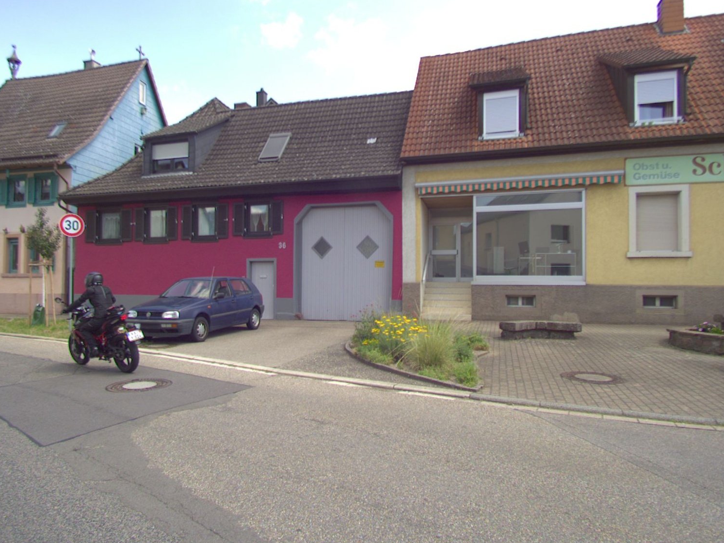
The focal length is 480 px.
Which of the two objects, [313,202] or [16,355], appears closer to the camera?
[16,355]

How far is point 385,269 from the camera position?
15.3 metres

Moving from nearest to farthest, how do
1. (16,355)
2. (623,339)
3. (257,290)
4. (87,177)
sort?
1. (16,355)
2. (623,339)
3. (257,290)
4. (87,177)

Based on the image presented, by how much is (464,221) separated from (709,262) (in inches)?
261

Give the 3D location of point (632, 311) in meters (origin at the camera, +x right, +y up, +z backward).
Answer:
(7.02, -1.02, -13.24)

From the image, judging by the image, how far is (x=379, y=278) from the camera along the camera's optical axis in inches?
603

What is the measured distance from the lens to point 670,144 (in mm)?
13108

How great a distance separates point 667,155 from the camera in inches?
520

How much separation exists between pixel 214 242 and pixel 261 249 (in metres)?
1.81

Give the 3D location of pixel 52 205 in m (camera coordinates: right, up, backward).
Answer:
(-12.56, 2.59, -18.68)

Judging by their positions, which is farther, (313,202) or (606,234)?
(313,202)

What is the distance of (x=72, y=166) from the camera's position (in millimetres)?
18484

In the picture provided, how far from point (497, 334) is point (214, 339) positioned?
653cm

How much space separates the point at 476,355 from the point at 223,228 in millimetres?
11029

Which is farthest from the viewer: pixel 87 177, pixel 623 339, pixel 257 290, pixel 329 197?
pixel 87 177

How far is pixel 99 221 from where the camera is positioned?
17877 mm

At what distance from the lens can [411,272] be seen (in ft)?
48.6

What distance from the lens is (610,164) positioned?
13.6 m

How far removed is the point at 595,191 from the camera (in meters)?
13.6

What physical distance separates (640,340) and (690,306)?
3539 mm

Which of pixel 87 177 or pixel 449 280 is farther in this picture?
pixel 87 177

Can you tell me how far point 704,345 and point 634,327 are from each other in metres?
3.80

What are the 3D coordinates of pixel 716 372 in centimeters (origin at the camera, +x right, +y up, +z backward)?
(491, -137, -716)
